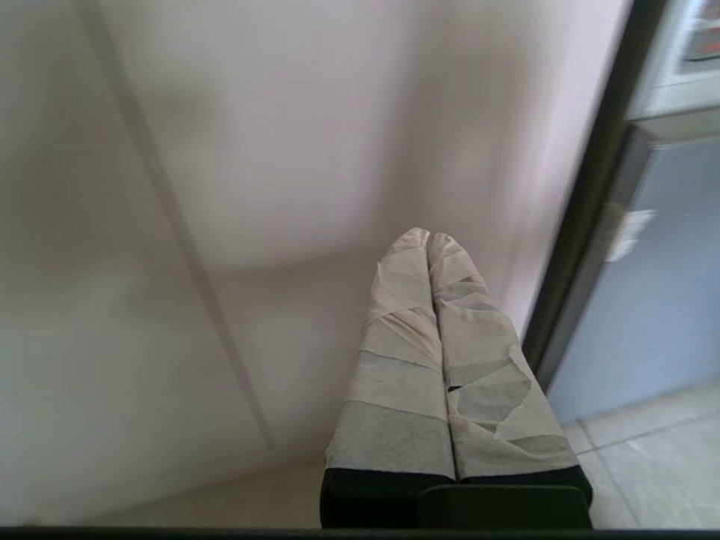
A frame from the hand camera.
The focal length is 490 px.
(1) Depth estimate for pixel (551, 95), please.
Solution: 58.5 cm or so.
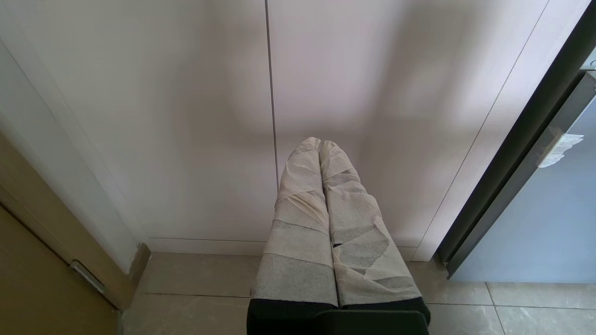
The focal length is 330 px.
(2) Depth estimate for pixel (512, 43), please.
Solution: 60.9 cm or so.
